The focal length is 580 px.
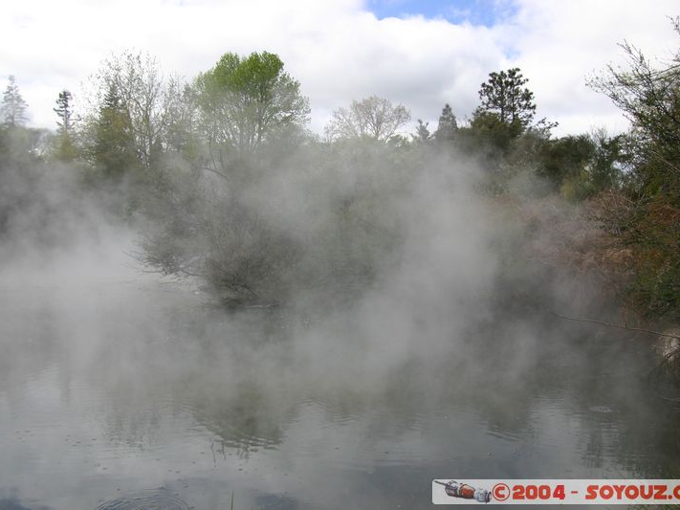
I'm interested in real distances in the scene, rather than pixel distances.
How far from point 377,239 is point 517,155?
9065mm

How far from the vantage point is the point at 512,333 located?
1064 cm

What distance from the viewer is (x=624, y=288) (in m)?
8.96

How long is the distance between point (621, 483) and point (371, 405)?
274 cm

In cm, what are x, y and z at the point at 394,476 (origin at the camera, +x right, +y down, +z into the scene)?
(47, 191, 498)

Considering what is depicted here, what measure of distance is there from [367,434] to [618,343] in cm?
630

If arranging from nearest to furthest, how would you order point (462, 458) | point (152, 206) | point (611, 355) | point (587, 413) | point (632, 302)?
point (462, 458) < point (587, 413) < point (632, 302) < point (611, 355) < point (152, 206)

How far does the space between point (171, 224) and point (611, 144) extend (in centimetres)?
849

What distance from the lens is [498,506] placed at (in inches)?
188

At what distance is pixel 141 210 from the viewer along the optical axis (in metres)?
13.3

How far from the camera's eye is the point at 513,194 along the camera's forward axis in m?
11.7

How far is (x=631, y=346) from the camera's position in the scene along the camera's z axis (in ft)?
32.8

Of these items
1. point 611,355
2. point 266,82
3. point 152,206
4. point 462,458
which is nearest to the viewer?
point 462,458

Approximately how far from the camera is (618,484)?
499 cm

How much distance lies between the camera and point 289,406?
6682mm

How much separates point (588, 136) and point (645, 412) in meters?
15.5

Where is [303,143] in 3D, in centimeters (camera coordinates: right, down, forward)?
(-81, -250, 1296)

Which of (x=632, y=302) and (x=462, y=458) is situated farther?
(x=632, y=302)

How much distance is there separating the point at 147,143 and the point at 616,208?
67.8 ft

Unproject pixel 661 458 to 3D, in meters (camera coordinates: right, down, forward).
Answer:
(3.10, 1.97, 5.59)

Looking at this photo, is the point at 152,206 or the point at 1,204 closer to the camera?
the point at 152,206

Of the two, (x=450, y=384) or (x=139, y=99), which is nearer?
(x=450, y=384)

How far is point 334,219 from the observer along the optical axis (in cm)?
1151
